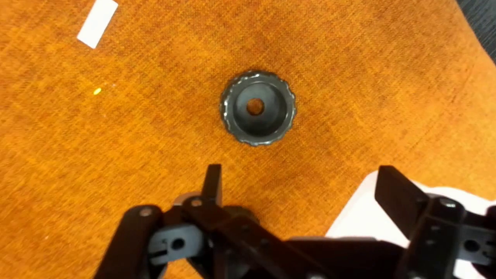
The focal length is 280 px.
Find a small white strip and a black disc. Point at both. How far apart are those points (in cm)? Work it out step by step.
Small white strip: pixel (96, 23), depth: about 21.1 cm
Black disc: pixel (228, 110), depth: about 23.2 cm
Gap across the image: about 11.5 cm
Depth gap = 23.2 - 21.1 = 2.1 cm
Total distance = sqrt(gap across the image^2 + depth gap^2) = sqrt(11.5^2 + 2.1^2) = 11.7 cm
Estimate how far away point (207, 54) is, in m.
0.229
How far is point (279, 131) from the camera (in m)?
0.239
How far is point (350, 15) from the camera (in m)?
0.239
